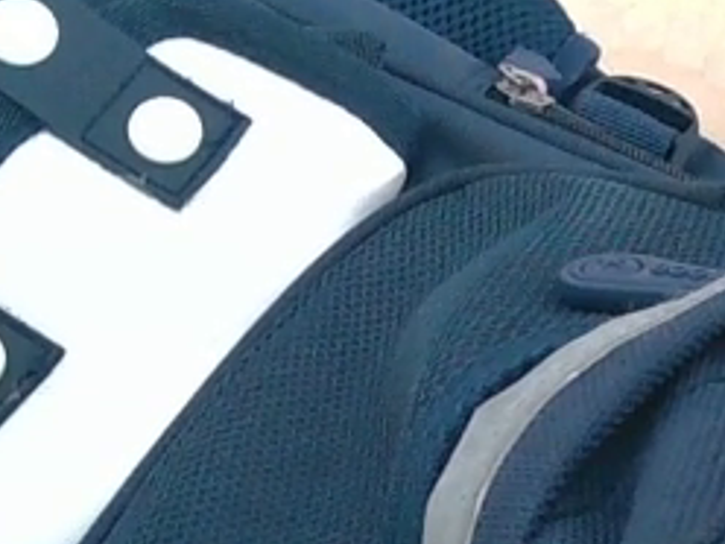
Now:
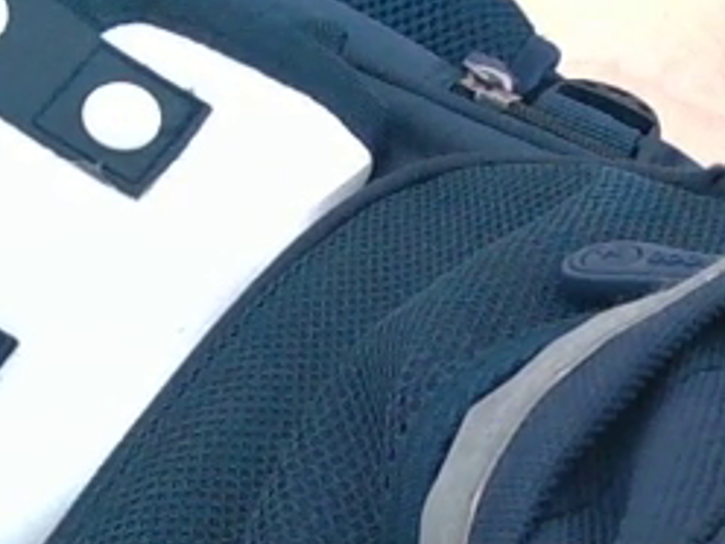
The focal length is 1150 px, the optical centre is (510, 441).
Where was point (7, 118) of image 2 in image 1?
[57, 134]
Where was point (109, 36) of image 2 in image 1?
[155, 51]
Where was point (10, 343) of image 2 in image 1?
[57, 352]
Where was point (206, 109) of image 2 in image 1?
[245, 122]
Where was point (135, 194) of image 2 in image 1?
[177, 206]
